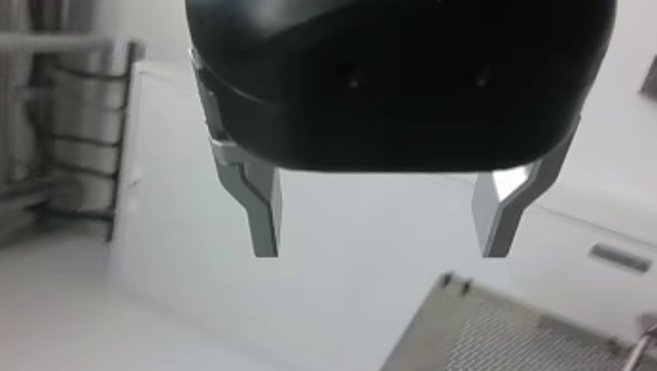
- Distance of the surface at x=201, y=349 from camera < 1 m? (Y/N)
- N.
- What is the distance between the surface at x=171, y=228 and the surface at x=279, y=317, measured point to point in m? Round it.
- 0.4 m.
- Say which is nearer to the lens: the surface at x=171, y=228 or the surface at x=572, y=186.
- The surface at x=572, y=186.
